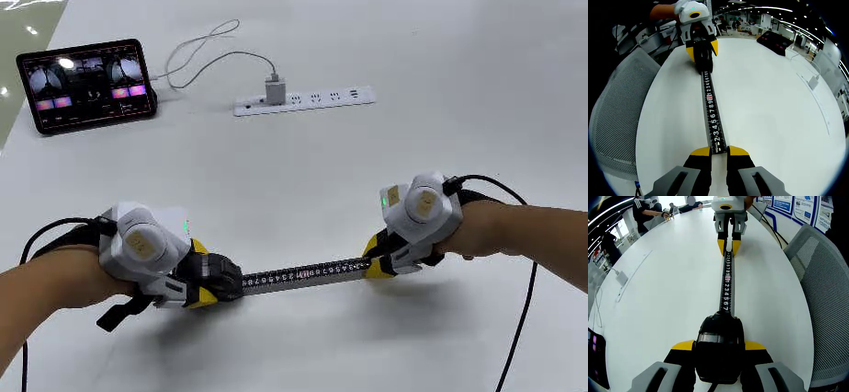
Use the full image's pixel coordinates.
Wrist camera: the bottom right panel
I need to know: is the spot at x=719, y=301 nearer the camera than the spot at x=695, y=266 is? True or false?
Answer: True
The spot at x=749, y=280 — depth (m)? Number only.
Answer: 0.220
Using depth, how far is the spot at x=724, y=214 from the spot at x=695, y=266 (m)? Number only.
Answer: 0.171
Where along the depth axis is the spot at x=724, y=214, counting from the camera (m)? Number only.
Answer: 0.203
